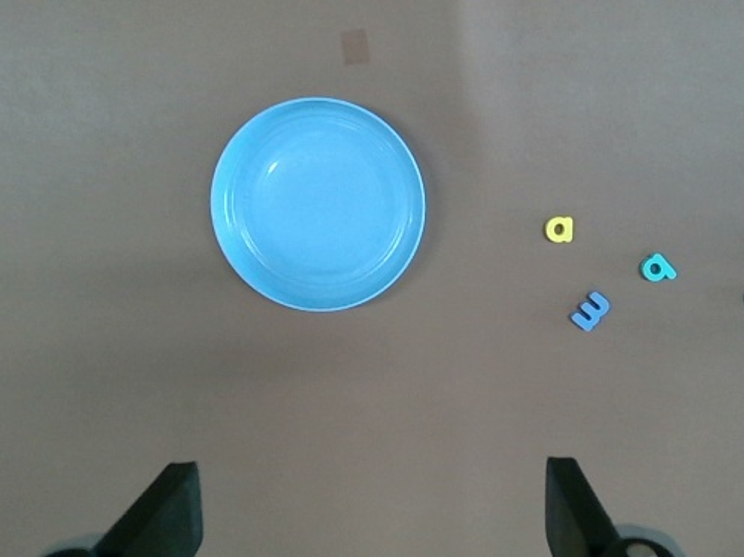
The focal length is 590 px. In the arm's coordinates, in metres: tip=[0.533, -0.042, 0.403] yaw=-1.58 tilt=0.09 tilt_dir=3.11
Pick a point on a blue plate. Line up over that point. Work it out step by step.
Blue plate: at (318, 203)
Where the gripper would land: (403, 241)
Gap right in the image ~ -0.080 m
Gap up in the image ~ 0.036 m
Image right, in the arm's axes = (cos(yaw), sin(yaw)) = (cos(-1.58), sin(-1.58)) = (-0.009, -1.000)
Image up, in the arm's axes = (-sin(yaw), cos(yaw)) = (1.000, -0.009)
Move = gap right * image right + gap up * image up = -0.080 * (-0.009, -1.000) + 0.036 * (1.000, -0.009) = (0.037, 0.080) m
Goal = tip + move = (0.533, -0.042) + (0.037, 0.080) = (0.570, 0.038) m
Distance to move = sqrt(0.037**2 + 0.080**2) = 0.088 m
Lined up to begin with (within 0.02 m)? 0.088 >= 0.02, so no
